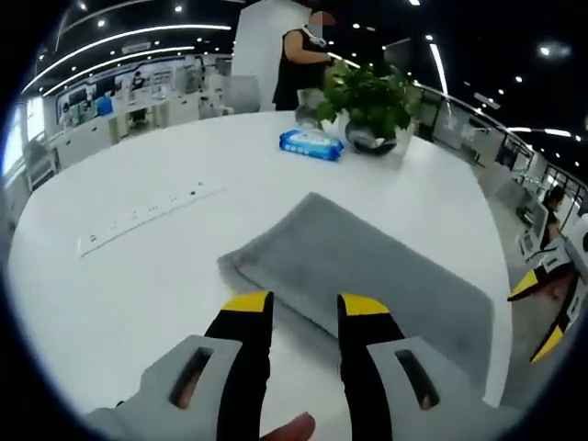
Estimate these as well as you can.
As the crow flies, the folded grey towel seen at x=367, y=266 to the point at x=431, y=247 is 15.8 cm.
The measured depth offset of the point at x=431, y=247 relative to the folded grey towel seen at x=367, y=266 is 6.5 cm.
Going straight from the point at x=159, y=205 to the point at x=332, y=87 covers 54.8 cm.
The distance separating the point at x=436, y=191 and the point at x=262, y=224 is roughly 51.9 cm.
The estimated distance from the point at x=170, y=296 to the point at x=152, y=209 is 16.7 cm.
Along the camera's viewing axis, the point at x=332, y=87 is 50.0 cm out.
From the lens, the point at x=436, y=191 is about 48.5 cm away.
